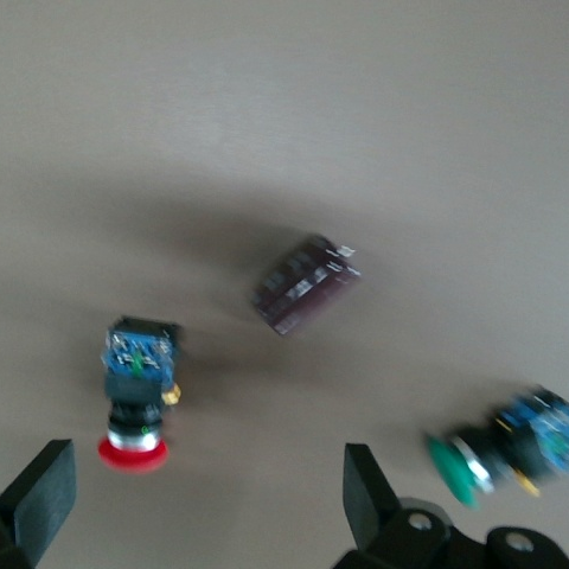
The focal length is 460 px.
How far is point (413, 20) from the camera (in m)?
0.23
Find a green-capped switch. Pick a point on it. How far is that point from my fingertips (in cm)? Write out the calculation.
Where the fingertips would meet: pixel (213, 453), depth ~ 16.4 cm
Green-capped switch: pixel (507, 445), depth ~ 25.4 cm
Ahead = object depth - fingertip depth = 25.4 - 16.4 = 9.0 cm
Right of the fingertips ~ 15.9 cm
Down from the fingertips ~ 2.9 cm
Total distance = sqrt(ahead**2 + right**2 + down**2) = sqrt(9.0**2 + 15.9**2 + 2.9**2) = 18.5 cm
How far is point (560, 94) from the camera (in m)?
0.23
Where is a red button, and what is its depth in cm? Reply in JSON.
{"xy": [135, 397], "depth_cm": 24.3}
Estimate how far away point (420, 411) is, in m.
0.27
